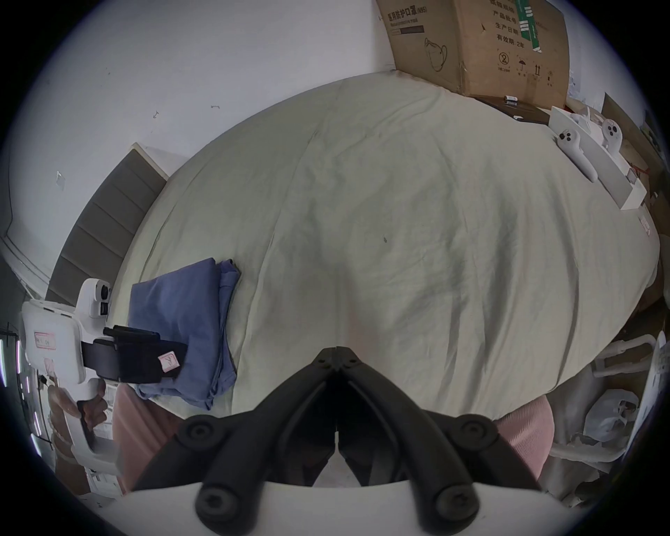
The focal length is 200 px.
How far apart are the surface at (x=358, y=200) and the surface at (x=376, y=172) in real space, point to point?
5.6 centimetres.
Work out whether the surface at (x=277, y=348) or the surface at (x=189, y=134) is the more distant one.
The surface at (x=189, y=134).
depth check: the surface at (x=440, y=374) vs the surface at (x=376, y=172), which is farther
The surface at (x=376, y=172).
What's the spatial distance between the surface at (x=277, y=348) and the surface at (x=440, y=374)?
14.0 centimetres.
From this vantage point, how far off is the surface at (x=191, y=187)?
48.9 centimetres.
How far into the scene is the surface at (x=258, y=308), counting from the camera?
19.4 centimetres.
